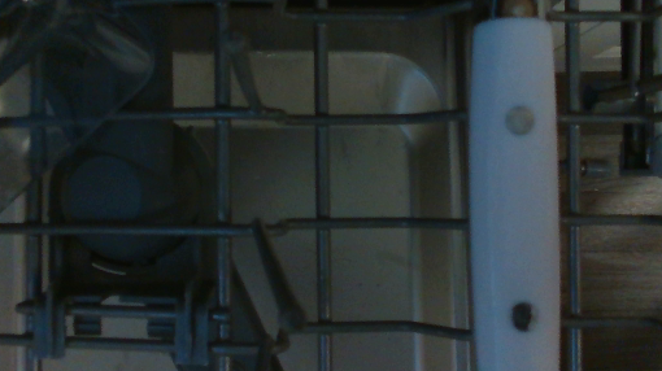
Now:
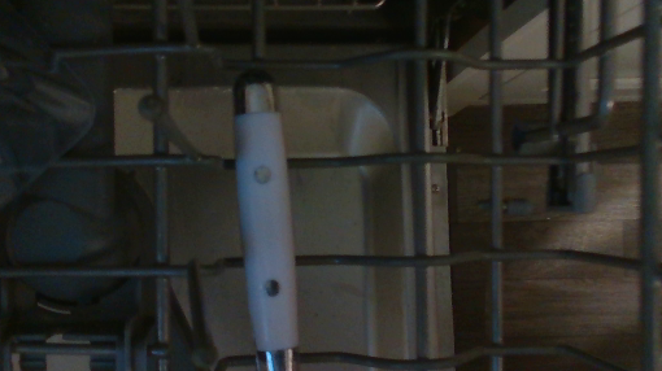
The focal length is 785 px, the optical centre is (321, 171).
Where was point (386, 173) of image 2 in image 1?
[433, 139]
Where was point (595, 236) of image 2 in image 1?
[644, 209]
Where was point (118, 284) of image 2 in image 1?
[176, 245]
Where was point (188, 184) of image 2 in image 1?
[232, 151]
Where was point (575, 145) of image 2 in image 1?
[654, 104]
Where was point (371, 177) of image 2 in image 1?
[417, 144]
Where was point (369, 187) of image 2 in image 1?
[415, 155]
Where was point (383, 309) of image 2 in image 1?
[429, 279]
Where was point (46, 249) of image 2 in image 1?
[103, 207]
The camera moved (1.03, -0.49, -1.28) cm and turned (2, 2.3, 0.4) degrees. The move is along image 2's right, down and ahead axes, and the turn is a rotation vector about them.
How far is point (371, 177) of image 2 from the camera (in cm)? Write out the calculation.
In image 1: (417, 144)
Lens distortion: small
Corrected for the turn = (417, 144) rotated by (-2, -2.3, -0.4) degrees = (385, 171)
Shift in x = 385 - 371 = 14 px
Pixels from centre = 385 - 321 = 64 px
Depth = (focal length × move right - pixels from centre × move ahead) / shift = (785 × 1.03 - 64 × (-1.28)) / 14 = (808.55 - (-81.92)) / 14 = 890.47 / 14 = 63.6 cm
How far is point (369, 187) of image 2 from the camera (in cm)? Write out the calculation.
In image 1: (415, 155)
Lens distortion: small
Corrected for the turn = (415, 155) rotated by (-2, -2.3, -0.4) degrees = (383, 182)
Shift in x = 383 - 369 = 14 px
Pixels from centre = 383 - 321 = 62 px
Depth = (focal length × move right - pixels from centre × move ahead) / shift = (785 × 1.03 - 62 × (-1.28)) / 14 = (808.55 - (-79.36)) / 14 = 887.91 / 14 = 63.4 cm
